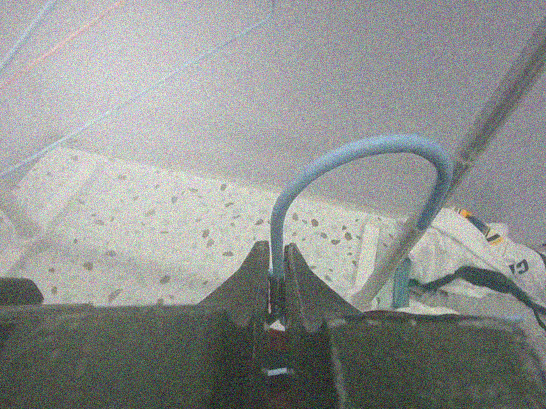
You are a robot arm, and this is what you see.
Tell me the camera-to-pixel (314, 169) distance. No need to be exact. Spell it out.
four inches
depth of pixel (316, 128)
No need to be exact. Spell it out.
twenty-four inches
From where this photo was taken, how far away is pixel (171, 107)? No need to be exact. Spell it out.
twenty-five inches
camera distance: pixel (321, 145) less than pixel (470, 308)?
no
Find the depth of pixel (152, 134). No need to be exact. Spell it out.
twenty-eight inches
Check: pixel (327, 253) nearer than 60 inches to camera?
yes
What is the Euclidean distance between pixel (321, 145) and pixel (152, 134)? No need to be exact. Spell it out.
fourteen inches
